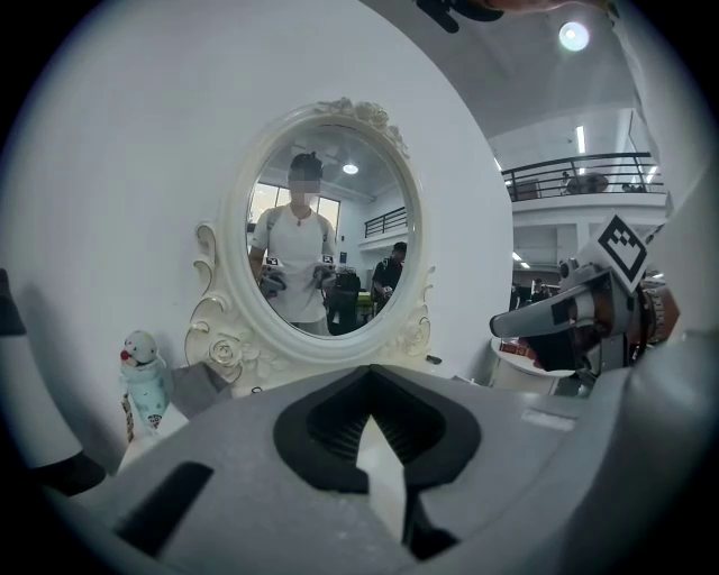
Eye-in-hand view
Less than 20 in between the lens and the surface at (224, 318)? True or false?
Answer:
true
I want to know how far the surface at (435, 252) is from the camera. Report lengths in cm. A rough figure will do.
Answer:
Looks like 60 cm.
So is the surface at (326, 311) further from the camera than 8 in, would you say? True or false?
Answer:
true
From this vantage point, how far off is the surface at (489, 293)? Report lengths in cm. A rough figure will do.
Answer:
Estimated at 97 cm.
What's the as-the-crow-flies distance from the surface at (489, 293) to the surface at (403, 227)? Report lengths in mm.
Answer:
Close to 854 mm.
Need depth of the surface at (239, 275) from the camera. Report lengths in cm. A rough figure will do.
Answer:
The camera is 27 cm from the surface at (239, 275).
